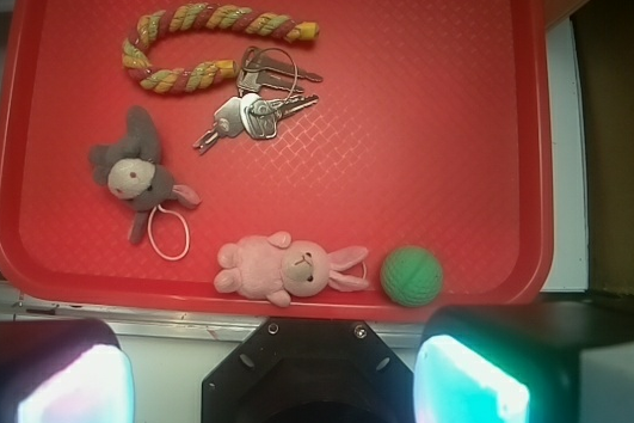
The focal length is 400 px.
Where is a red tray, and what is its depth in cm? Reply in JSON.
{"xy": [422, 143], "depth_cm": 29.6}
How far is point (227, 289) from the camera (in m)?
0.262
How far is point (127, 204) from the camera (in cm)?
27.1
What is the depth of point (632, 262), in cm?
26.1
